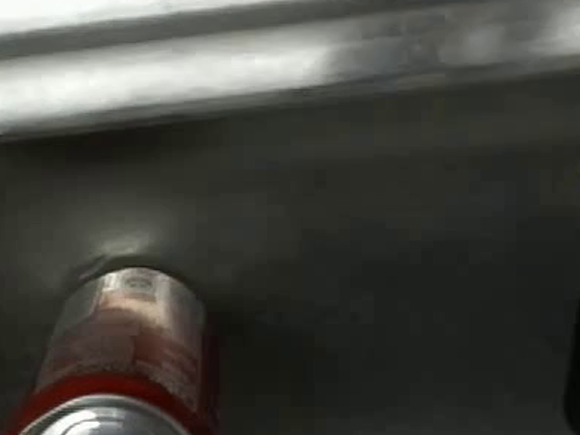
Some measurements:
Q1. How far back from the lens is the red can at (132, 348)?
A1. About 29.1 cm

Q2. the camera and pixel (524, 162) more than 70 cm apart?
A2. No

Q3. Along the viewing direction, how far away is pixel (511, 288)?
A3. About 37.6 cm

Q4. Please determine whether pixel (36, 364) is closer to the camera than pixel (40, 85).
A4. No

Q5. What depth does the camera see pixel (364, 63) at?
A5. About 22.9 cm

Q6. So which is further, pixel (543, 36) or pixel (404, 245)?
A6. Pixel (404, 245)

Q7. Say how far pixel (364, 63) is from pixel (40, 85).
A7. About 6.7 cm

